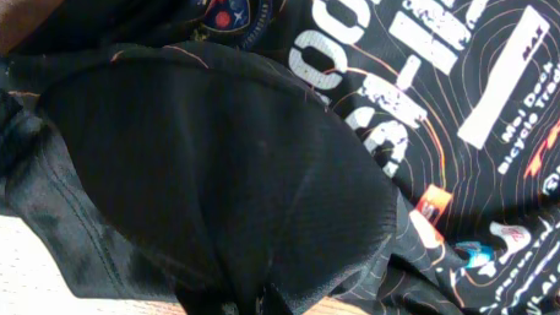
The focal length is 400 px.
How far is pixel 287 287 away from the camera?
3.91 inches

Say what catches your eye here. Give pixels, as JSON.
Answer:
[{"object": "black fabric", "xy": [218, 161]}]

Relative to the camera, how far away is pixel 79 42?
0.139 m

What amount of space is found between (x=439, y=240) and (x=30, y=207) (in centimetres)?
22.9

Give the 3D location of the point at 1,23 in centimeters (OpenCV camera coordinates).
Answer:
(-9.8, -4.7, 13.2)

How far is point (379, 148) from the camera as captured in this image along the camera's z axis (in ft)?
0.744

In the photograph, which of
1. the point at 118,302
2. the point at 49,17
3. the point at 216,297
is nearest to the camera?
the point at 216,297

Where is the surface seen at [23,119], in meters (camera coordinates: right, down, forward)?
(-0.090, -0.013, 0.132)

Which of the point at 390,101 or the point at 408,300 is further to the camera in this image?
the point at 408,300

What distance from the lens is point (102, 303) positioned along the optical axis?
180 mm

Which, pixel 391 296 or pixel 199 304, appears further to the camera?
pixel 391 296

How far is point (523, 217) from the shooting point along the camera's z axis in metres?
0.313

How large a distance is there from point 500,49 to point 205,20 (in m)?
0.183

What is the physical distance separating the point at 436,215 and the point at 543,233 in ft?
0.362

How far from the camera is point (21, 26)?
0.441 feet

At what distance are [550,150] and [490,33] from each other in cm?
11.7

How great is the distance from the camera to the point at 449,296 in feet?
0.962

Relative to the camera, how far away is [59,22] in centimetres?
13.4
